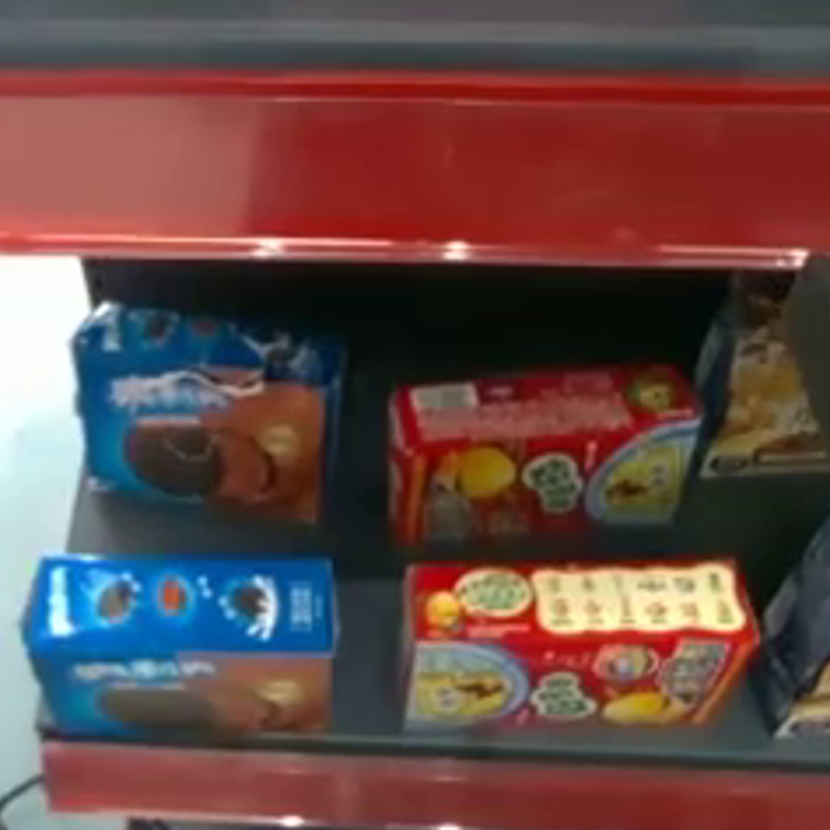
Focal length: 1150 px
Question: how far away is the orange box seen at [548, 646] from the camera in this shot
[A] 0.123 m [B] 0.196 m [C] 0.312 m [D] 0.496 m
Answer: D

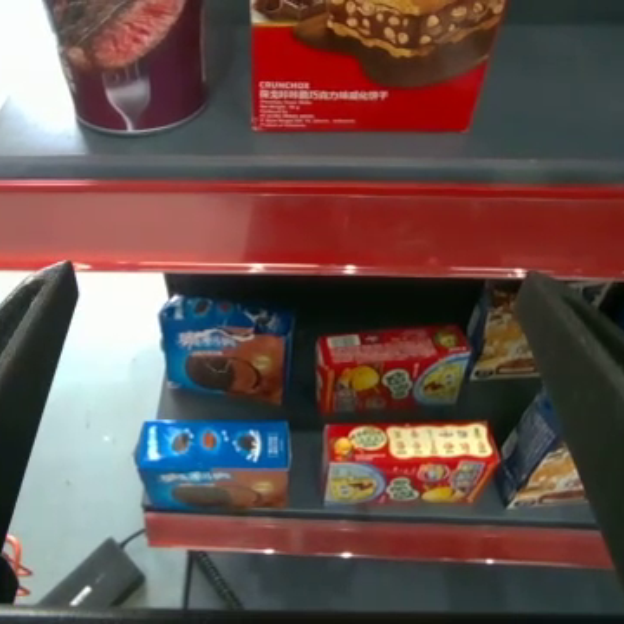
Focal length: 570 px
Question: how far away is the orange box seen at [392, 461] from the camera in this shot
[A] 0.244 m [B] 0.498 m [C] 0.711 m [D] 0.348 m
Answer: B

